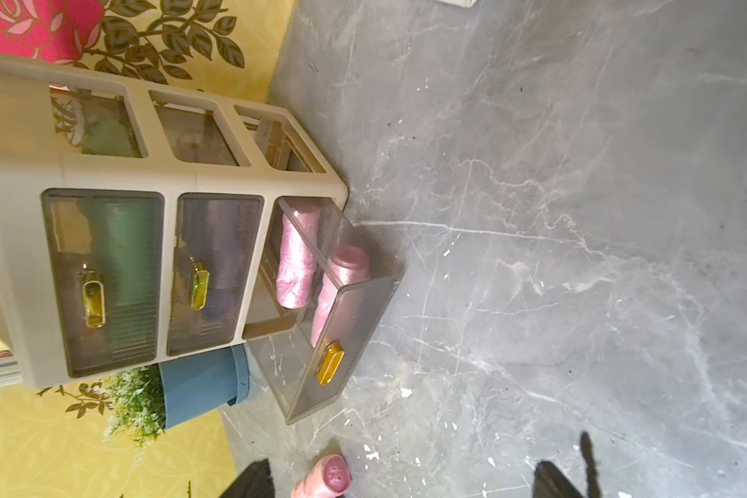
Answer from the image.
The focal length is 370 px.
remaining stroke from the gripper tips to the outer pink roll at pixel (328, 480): 0.209 m
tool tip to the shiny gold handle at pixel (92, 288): 0.297 m
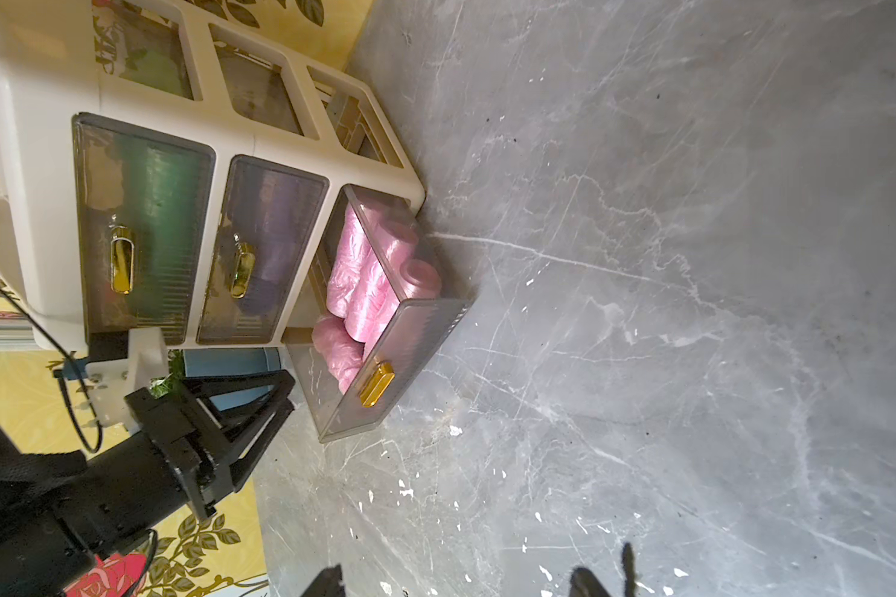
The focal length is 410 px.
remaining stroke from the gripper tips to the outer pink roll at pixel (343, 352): 0.267 m
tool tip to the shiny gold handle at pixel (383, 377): 0.237 m
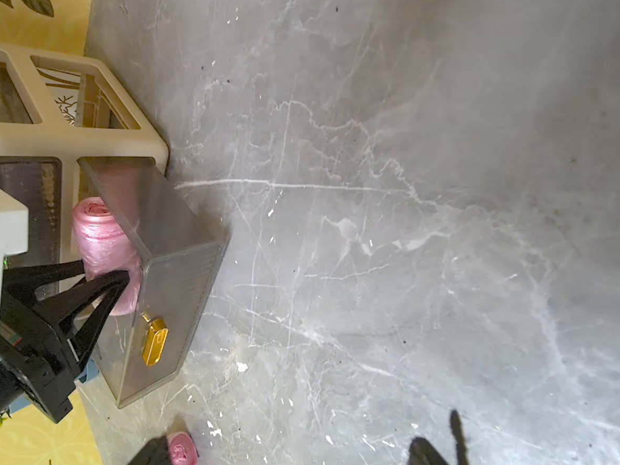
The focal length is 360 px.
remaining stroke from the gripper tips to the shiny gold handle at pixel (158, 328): 0.164 m
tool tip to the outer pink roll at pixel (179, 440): 0.345 m
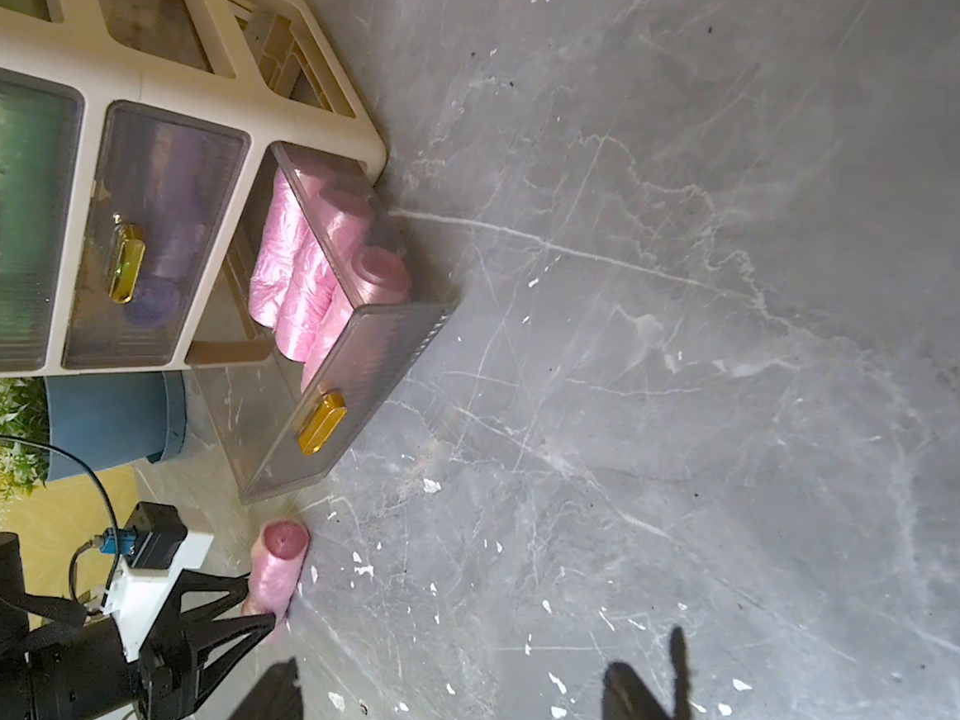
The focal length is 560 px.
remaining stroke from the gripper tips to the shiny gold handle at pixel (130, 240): 0.236 m
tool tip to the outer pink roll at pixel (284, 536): 0.362 m
